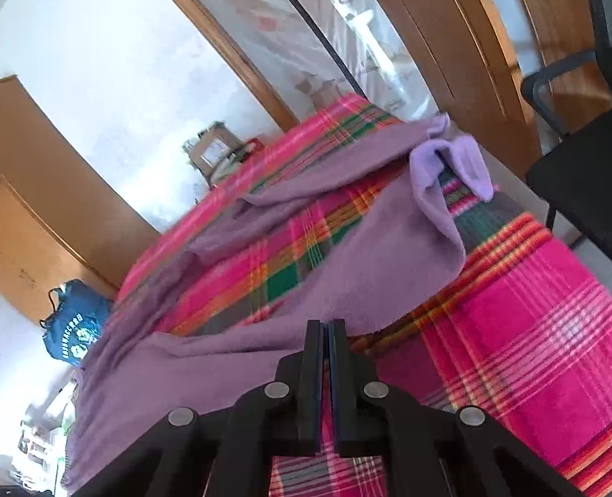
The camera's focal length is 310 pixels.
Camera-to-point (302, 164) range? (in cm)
46 cm
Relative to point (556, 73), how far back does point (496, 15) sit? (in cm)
9 cm
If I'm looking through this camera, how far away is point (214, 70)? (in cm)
122 cm
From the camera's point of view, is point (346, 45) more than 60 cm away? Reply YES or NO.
YES
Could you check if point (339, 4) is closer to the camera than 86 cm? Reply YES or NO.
NO
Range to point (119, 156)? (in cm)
140 cm
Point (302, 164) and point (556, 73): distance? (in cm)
61 cm
